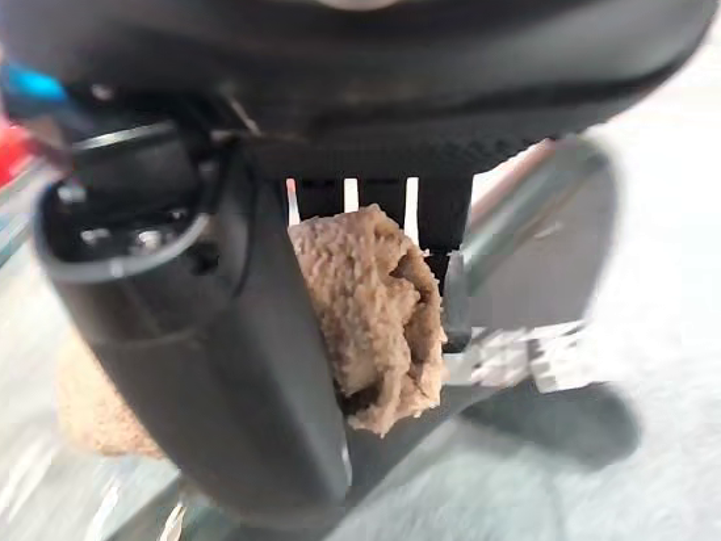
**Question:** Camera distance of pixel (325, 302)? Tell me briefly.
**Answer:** It's roughly 3.7 in from the lens.

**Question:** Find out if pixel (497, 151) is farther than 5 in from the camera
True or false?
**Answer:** False.

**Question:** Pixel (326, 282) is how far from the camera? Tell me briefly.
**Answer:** Pixel (326, 282) sits about 3.7 in away.

